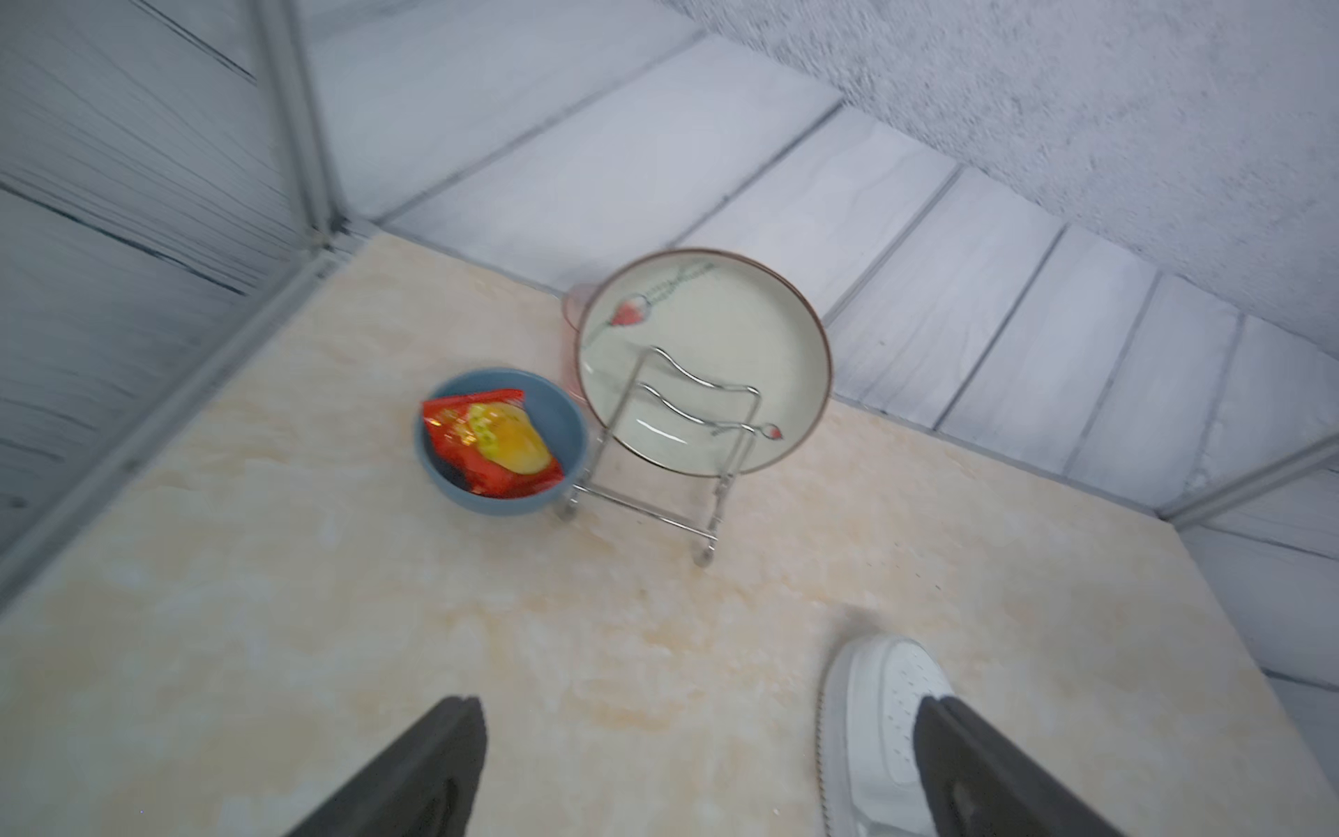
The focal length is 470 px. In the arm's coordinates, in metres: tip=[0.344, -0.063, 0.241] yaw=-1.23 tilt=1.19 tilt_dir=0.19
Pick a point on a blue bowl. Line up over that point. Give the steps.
Blue bowl: at (501, 503)
Where the gripper would land: (539, 804)
Gap right in the image ≈ -0.058 m
Gap up in the image ≈ 0.147 m
Image right, in the arm's axes = (cos(yaw), sin(yaw)) = (cos(-1.23), sin(-1.23)) = (0.334, -0.942)
Image up, in the arm's axes = (-sin(yaw), cos(yaw)) = (0.942, 0.334)
Move = gap right * image right + gap up * image up = -0.058 * (0.334, -0.942) + 0.147 * (0.942, 0.334) = (0.119, 0.104) m
New position = tip + move = (0.344, -0.063) + (0.119, 0.104) = (0.463, 0.041) m
Length of the move = sqrt(0.119^2 + 0.104^2) = 0.158 m
Lined up before moving (within 0.02 m)? 0.158 >= 0.02, so no
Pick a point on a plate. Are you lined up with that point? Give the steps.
Plate: at (701, 340)
Where the gripper would land: (539, 804)
Gap right in the image ≈ 0.040 m
Gap up in the image ≈ 0.213 m
Image right, in the arm's axes = (cos(yaw), sin(yaw)) = (cos(-1.23), sin(-1.23)) = (0.334, -0.942)
Image up, in the arm's axes = (-sin(yaw), cos(yaw)) = (0.942, 0.334)
Move = gap right * image right + gap up * image up = 0.040 * (0.334, -0.942) + 0.213 * (0.942, 0.334) = (0.214, 0.033) m
New position = tip + move = (0.344, -0.063) + (0.214, 0.033) = (0.558, -0.030) m
Length of the move = sqrt(0.214^2 + 0.033^2) = 0.217 m
Lined up (within 0.02 m)? 0.217 >= 0.02, so no
